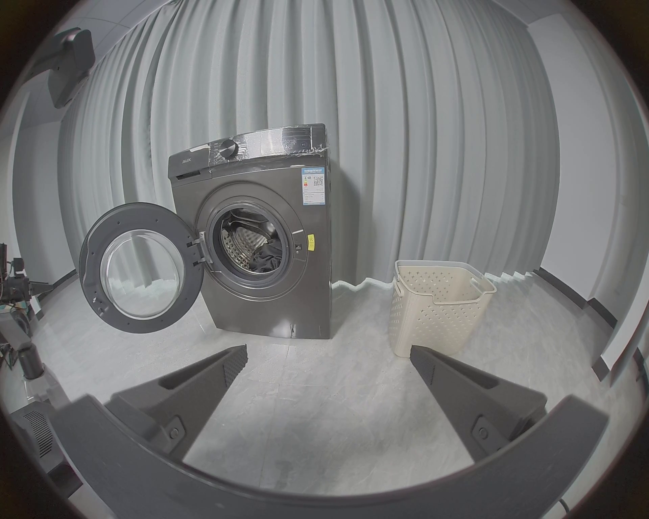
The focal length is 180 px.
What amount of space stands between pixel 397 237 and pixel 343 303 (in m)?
0.531

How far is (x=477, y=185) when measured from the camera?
2.629 feet

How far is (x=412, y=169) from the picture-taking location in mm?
880

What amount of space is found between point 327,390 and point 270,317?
375 mm

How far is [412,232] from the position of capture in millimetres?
1048

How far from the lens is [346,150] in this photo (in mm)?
862

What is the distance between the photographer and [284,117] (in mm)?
768

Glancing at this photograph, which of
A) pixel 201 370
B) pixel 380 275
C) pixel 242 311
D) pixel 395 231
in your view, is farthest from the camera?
pixel 380 275

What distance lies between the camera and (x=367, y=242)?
1126 millimetres

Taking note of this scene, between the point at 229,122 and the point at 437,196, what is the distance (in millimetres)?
1328

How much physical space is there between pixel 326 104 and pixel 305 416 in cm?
137.3

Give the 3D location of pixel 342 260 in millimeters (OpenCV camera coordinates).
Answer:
(116, 4, 1141)

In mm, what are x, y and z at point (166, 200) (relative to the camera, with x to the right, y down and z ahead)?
(-1170, -441, 982)

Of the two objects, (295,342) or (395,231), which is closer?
(295,342)

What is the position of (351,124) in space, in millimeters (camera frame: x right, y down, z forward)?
(141, -726, 795)

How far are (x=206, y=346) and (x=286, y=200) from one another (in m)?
0.782

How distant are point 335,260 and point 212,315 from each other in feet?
2.559

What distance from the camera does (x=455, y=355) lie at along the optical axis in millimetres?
616

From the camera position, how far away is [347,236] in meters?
1.068

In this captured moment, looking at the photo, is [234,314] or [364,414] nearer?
[364,414]

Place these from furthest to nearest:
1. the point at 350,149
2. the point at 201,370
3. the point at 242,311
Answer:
1. the point at 350,149
2. the point at 242,311
3. the point at 201,370

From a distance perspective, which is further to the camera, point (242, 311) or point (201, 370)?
point (242, 311)

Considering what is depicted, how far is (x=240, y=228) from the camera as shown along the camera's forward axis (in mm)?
877
